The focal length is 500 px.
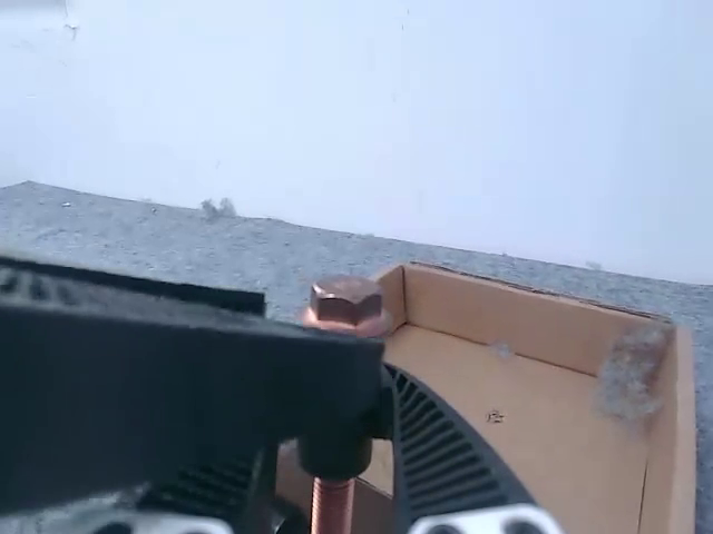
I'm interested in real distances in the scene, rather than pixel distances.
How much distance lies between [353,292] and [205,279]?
292 mm

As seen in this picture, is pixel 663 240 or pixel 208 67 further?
pixel 208 67

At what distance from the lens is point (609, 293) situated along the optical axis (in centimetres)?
36.5

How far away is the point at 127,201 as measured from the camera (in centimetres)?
54.6

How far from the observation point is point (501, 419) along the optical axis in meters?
0.239

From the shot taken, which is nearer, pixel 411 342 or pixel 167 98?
pixel 411 342

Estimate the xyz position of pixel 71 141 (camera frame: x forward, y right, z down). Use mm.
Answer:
(563, -330, -141)

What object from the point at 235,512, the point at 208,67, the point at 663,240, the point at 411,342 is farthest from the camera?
the point at 208,67

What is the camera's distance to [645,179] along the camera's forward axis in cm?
37.2

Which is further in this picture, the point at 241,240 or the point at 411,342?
the point at 241,240

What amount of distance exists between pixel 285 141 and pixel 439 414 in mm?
407

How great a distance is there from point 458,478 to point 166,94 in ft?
1.668

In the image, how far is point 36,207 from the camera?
1.717 ft

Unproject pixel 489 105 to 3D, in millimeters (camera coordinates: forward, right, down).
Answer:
(393, 95, -127)

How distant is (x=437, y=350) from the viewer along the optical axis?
0.953 feet

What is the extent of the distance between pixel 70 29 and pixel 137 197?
0.585 feet

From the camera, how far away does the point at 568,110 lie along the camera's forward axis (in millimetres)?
374

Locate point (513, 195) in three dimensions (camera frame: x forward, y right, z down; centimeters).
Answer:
(41.0, 11.9, -5.9)

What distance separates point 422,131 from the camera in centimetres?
41.9

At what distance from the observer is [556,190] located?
15.63 inches

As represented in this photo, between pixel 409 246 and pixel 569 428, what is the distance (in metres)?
0.239

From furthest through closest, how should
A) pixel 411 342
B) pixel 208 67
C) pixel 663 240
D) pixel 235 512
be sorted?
1. pixel 208 67
2. pixel 663 240
3. pixel 411 342
4. pixel 235 512

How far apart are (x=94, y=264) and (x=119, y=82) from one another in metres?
0.219
